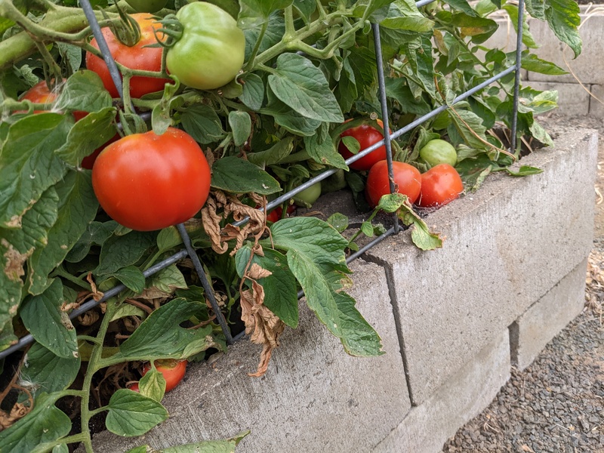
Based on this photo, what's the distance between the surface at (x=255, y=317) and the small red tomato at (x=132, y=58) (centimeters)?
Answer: 23 centimeters or so.
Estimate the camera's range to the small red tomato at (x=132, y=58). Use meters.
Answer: Maybe 0.56 meters.
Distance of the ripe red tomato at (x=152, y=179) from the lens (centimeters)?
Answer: 54 centimeters or so.
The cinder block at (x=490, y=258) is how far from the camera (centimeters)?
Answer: The camera is 86 centimeters from the cinder block at (x=490, y=258).
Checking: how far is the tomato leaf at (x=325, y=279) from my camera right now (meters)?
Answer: It's 0.64 meters away.
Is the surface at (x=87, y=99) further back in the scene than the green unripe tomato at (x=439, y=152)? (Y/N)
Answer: N
